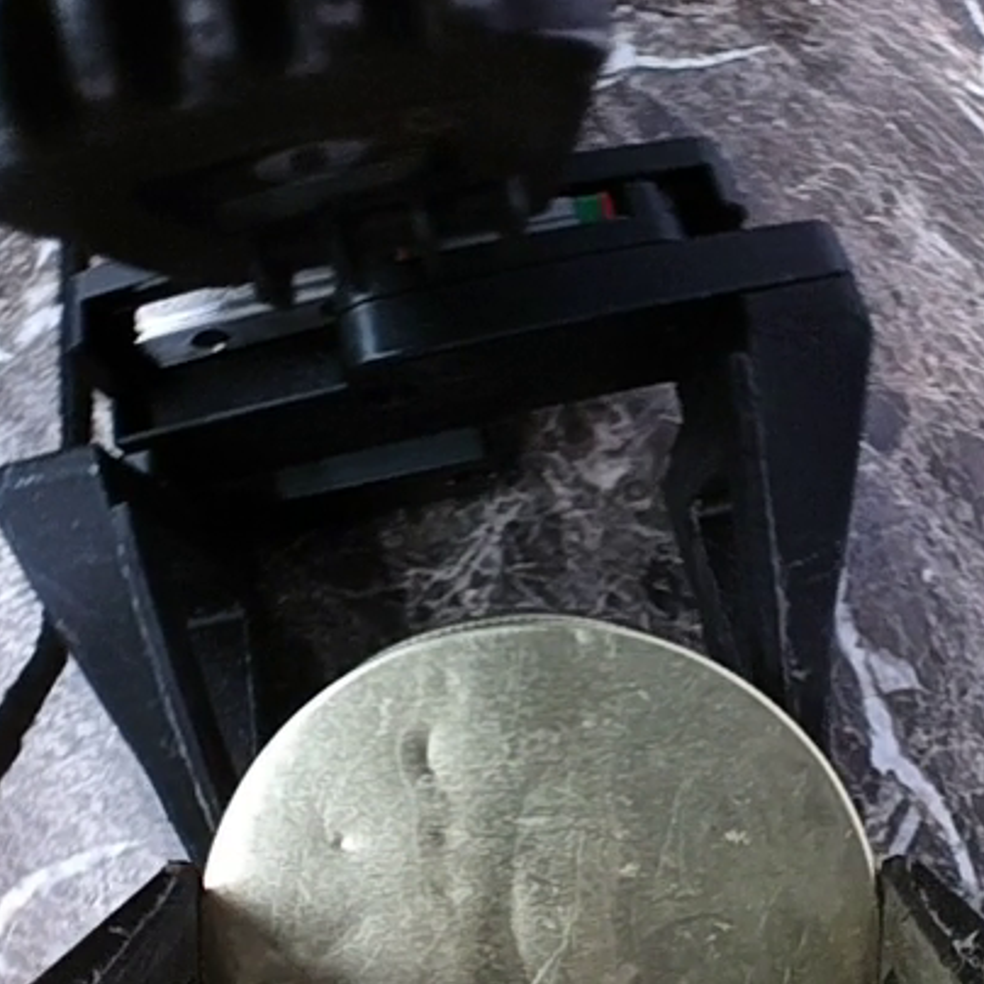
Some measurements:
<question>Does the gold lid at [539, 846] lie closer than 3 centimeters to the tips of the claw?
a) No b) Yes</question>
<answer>b)</answer>
